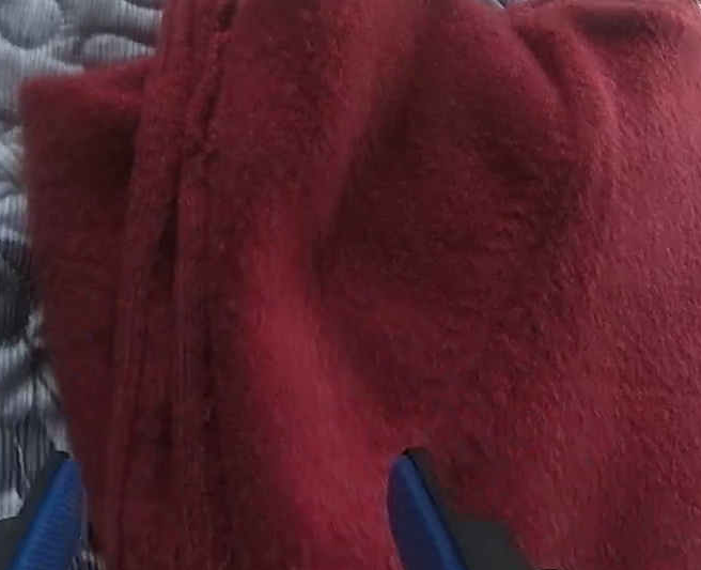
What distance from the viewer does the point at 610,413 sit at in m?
0.170

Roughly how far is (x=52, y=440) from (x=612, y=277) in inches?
6.24

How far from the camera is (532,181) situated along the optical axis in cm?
17.1

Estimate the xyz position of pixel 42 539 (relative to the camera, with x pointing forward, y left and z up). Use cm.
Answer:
(8.6, 4.6, -3.9)

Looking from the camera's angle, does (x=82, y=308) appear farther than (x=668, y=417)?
No

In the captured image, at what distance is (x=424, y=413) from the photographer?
6.33 inches

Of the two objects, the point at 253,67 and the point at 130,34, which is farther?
the point at 130,34

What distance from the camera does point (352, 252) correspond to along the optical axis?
0.543ft

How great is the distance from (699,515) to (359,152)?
150 mm

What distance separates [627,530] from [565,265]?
0.078 m

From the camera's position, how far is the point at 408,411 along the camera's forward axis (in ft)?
0.525

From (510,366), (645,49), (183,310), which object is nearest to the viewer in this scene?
(183,310)

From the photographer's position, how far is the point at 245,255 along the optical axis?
0.481ft

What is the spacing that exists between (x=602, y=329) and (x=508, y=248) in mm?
35

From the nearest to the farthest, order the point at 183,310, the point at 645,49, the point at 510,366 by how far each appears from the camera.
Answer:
1. the point at 183,310
2. the point at 510,366
3. the point at 645,49

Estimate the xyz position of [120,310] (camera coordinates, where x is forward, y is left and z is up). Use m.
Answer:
(0.148, 0.054, -0.006)

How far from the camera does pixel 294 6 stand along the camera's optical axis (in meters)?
0.156

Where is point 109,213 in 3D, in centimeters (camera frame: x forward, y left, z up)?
(15.4, 5.9, 1.8)

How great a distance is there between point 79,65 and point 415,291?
0.116m

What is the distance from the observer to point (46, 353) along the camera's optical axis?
0.522 ft

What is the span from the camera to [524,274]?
16.8 centimetres

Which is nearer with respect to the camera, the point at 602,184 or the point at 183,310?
the point at 183,310

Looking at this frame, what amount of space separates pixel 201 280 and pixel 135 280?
17 millimetres
